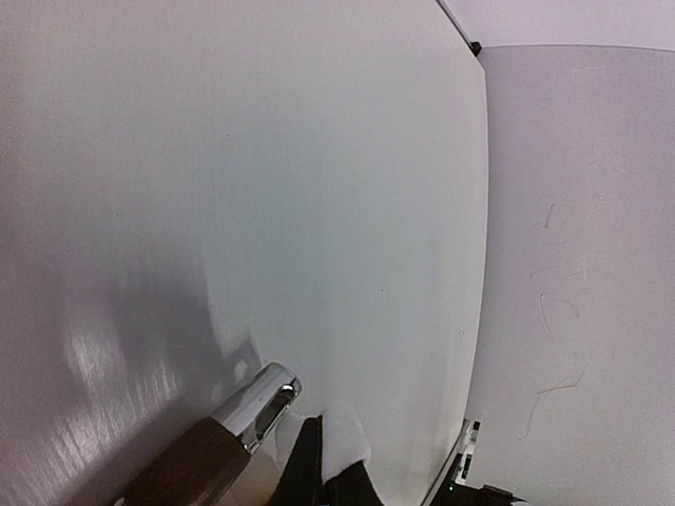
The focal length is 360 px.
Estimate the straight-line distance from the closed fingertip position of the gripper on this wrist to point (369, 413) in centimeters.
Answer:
17.1

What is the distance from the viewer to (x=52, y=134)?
0.234ft

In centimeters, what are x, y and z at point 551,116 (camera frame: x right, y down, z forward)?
(38.6, -22.6, 51.4)

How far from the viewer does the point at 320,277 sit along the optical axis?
17.8 centimetres

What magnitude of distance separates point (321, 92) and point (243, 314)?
0.361ft

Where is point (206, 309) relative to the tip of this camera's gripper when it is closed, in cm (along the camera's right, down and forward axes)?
(-4.4, -3.0, 2.8)

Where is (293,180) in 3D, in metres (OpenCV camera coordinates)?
(-0.015, -0.029, 0.155)

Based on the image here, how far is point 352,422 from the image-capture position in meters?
0.22

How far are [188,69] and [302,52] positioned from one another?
6.5 cm

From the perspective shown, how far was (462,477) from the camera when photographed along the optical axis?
0.69 meters

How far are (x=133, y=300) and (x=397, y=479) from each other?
0.35 metres

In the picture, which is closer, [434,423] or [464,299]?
[434,423]

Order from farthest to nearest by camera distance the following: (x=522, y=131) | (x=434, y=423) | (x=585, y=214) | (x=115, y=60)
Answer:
(x=522, y=131) > (x=585, y=214) > (x=434, y=423) > (x=115, y=60)

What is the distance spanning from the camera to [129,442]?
0.10 metres

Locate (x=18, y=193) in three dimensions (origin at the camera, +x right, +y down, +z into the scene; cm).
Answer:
(-7.8, -1.3, 6.6)

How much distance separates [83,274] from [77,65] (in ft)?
0.19

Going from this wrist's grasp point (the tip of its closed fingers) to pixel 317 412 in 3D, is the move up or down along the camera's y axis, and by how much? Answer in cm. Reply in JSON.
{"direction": "down", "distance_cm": 4.1}

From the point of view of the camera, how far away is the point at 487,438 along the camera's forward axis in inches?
25.60

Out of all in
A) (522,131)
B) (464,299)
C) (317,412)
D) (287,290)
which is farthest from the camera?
(522,131)

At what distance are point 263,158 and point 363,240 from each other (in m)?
0.09

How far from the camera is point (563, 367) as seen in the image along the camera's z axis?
21.74 inches

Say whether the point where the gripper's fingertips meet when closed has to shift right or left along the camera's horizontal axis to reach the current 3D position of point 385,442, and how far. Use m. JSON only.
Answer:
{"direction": "right", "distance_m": 0.049}

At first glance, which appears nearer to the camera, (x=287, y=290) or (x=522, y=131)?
(x=287, y=290)

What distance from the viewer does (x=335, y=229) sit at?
186 mm

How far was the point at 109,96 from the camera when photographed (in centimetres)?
8.3

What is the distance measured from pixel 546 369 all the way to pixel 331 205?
0.63 meters

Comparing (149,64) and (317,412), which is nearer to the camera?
(149,64)
